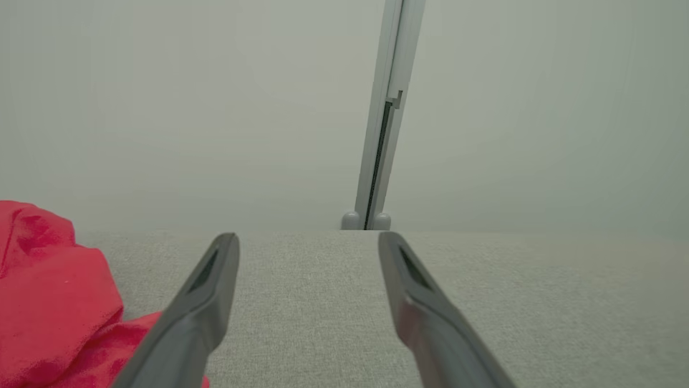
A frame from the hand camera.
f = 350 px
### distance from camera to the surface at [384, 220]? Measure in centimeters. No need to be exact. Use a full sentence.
Measured from the camera, the surface at [384, 220] is 80 cm away.

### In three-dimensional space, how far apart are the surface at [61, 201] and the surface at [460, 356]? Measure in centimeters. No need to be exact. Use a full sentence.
The distance separating the surface at [61, 201] and the surface at [460, 356] is roughly 82 cm.

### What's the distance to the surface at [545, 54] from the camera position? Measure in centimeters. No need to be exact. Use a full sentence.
The surface at [545, 54] has a depth from the camera of 71 cm.

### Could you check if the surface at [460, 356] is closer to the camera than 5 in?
yes

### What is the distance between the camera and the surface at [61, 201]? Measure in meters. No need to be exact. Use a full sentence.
The depth of the surface at [61, 201] is 0.65 m.

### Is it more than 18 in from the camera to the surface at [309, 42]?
yes

